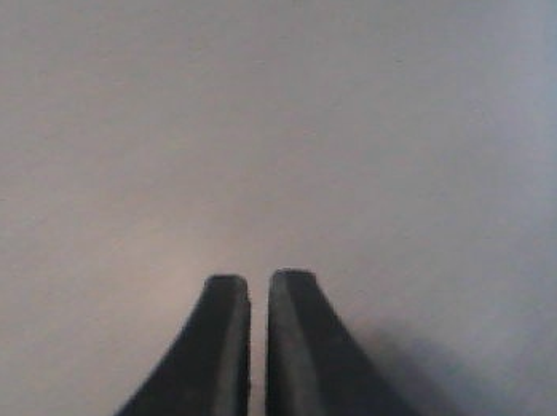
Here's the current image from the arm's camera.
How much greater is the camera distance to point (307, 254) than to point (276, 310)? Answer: 11.2 centimetres
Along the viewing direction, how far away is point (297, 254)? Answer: 22.5 centimetres
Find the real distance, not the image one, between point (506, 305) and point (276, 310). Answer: 11.5 centimetres
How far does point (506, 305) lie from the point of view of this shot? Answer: 21.0 centimetres
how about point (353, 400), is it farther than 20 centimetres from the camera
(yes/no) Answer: no
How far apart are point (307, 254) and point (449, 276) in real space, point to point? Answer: 3.9 centimetres
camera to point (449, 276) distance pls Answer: 21.6 centimetres
